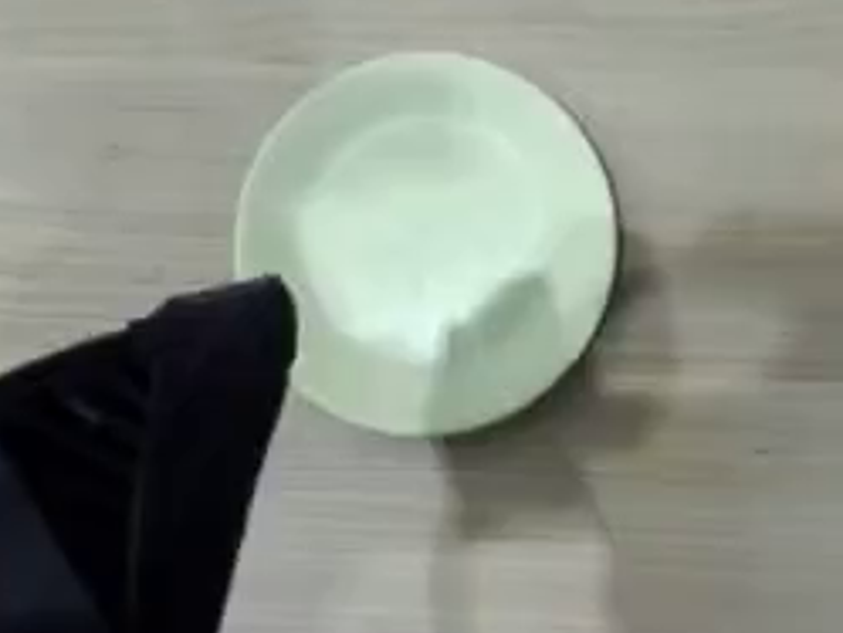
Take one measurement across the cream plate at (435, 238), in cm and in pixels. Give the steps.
Physical span ≈ 11.6 cm
Opposite edges: (344, 68), (517, 413)
Span in the image = √((517 - 344)² + (413 - 68)²) = 386 px
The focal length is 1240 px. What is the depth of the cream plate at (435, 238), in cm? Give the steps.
Depth = focal length × physical span / span in the image = 1240 × 11.6 / 386 = 37.3 cm
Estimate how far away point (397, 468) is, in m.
0.372
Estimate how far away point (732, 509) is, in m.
0.365
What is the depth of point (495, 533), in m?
0.368
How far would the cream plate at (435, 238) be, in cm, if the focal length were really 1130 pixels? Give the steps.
Depth = focal length × physical span / span in the image = 1130 × 11.6 / 386 = 34.0 cm
